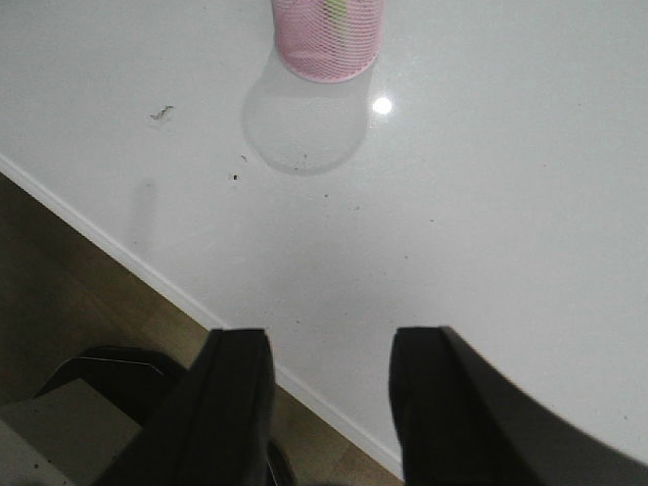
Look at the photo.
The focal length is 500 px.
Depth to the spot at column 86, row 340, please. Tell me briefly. The z-distance from the camera to the spot at column 86, row 340 is 108.6 centimetres.
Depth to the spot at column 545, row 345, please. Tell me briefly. The z-distance from the camera to the spot at column 545, row 345 is 30.9 centimetres.
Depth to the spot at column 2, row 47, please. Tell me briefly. The z-distance from the camera to the spot at column 2, row 47 is 38.7 centimetres.
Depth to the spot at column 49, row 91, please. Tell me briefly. The z-distance from the camera to the spot at column 49, row 91 is 37.3 centimetres.
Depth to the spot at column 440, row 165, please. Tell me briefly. The z-distance from the camera to the spot at column 440, row 165 is 34.7 centimetres.
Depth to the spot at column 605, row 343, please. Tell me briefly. The z-distance from the camera to the spot at column 605, row 343 is 30.8 centimetres.
